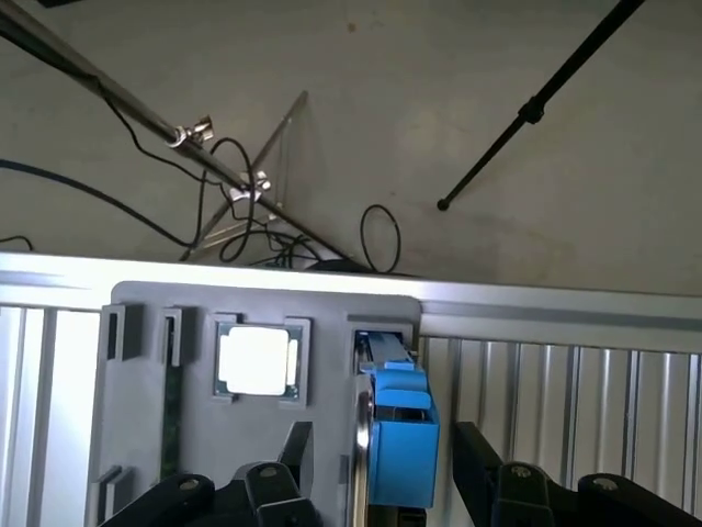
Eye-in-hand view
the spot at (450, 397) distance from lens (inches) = 11.3
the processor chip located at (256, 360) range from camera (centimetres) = 26.9
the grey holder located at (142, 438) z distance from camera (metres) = 0.283
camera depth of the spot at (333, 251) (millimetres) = 1041
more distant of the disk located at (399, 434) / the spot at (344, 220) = spot at (344, 220)
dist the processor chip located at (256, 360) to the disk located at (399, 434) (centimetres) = 15.7
